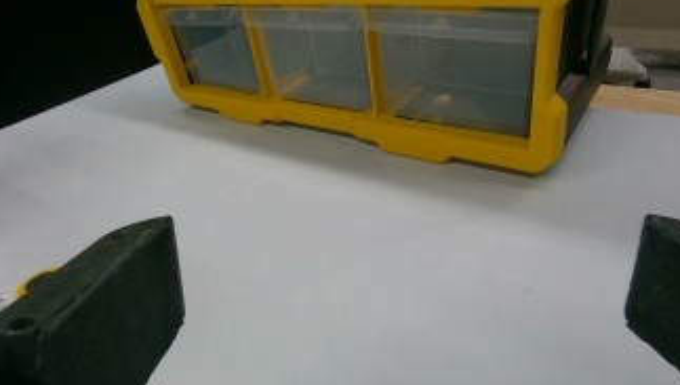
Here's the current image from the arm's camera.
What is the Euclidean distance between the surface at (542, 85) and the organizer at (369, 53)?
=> About 12.3 cm apart.
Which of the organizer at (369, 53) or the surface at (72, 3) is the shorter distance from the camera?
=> The organizer at (369, 53), I think.
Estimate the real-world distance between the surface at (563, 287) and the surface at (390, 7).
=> Roughly 20.1 cm.
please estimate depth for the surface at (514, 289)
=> 22.2 cm, roughly.
